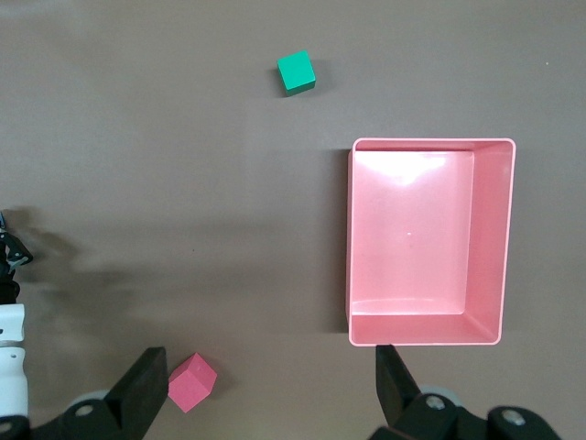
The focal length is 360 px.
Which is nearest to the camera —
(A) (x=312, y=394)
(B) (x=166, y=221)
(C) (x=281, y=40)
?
(C) (x=281, y=40)

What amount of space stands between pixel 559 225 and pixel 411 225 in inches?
10.49

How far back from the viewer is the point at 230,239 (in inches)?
24.96

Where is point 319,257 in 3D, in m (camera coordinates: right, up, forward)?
(0.043, -0.064, 0.637)

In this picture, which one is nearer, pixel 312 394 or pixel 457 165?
pixel 457 165

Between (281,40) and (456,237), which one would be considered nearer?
(281,40)

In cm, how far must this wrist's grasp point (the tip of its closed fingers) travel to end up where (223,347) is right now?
54.0

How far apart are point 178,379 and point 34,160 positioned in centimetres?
45.3

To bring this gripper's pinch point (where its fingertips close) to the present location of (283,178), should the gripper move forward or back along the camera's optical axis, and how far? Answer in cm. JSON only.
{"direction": "forward", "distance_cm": 45.6}

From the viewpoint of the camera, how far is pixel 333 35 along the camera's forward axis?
0.588 metres

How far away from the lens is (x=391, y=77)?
0.596 meters

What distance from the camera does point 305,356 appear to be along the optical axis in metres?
0.660

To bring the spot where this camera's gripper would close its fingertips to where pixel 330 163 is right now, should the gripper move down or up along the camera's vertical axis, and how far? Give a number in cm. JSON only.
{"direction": "up", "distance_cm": 16.0}

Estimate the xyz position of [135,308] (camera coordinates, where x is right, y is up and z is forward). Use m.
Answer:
(-0.296, -0.160, 0.650)

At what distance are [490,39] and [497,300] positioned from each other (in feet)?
1.405

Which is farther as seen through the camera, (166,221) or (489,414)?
(166,221)

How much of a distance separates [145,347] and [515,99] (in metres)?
0.797

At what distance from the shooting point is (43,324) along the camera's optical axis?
65.3 cm

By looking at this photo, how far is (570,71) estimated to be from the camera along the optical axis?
1.945 ft

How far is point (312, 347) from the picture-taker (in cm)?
65.9

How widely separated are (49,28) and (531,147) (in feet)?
2.767

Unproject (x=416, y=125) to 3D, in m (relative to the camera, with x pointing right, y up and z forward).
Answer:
(0.208, 0.165, 0.607)

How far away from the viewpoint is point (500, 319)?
0.543 metres

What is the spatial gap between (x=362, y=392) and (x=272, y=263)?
0.302 meters

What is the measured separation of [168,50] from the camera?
592mm

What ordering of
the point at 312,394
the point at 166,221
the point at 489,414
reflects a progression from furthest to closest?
the point at 312,394, the point at 166,221, the point at 489,414

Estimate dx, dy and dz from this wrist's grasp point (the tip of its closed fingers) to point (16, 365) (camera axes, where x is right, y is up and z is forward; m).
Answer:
(-0.344, -0.123, 0.283)
